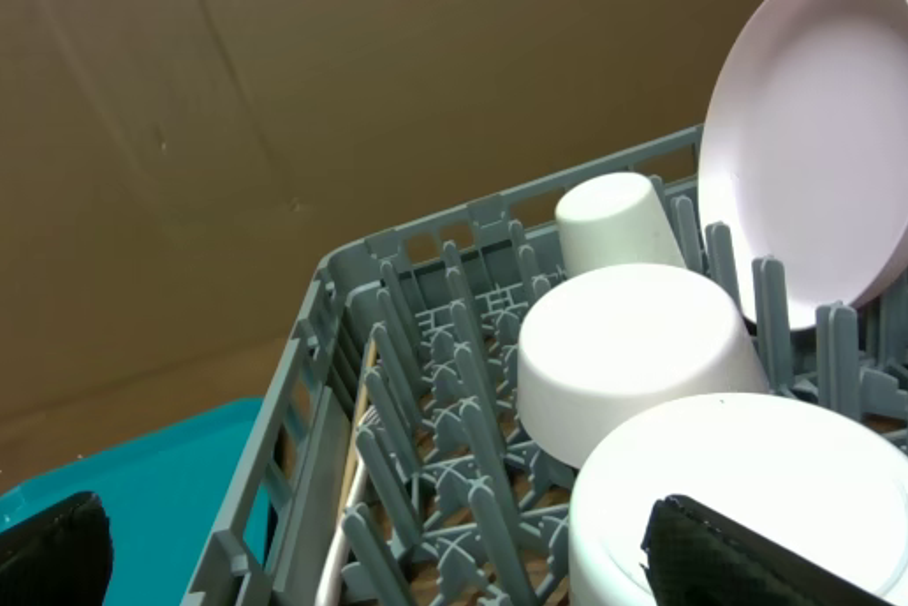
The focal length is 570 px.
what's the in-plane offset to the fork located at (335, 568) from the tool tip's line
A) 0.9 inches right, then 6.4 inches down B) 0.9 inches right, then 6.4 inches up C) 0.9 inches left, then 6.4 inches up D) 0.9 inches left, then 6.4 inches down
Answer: D
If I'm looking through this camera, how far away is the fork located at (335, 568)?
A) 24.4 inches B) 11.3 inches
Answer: B
